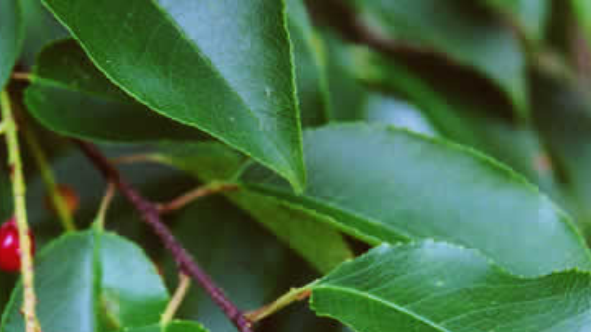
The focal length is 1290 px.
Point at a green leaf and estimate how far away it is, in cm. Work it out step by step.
Position in the image: (428, 197)
Edges: (251, 170), (581, 239)
Span in the image = sqrt((581 - 251)**2 + (239 - 170)**2) = 337 px
Physical span ~ 6.3 cm
Distance from the camera = focal length * physical span / span in the image = 1290 * 6.3 / 337 = 24.1 cm
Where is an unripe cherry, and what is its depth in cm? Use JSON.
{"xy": [7, 247], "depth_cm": 24.2}
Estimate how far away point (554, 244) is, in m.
0.235
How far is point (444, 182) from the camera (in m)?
0.243
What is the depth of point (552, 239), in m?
0.236
